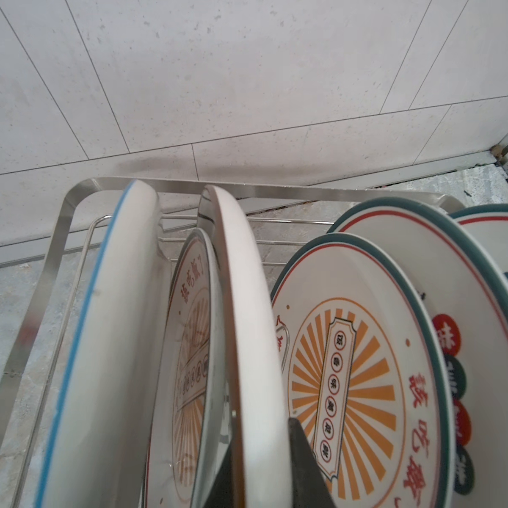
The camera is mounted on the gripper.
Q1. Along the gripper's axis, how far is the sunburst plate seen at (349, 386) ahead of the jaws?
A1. The forward distance from the fingertips along the gripper's axis to the sunburst plate seen at (349, 386) is 57 mm.

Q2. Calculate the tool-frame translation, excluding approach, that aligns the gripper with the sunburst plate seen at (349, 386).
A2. To line the gripper up with the sunburst plate seen at (349, 386) in its own frame, it should move 53 mm right and 41 mm down.

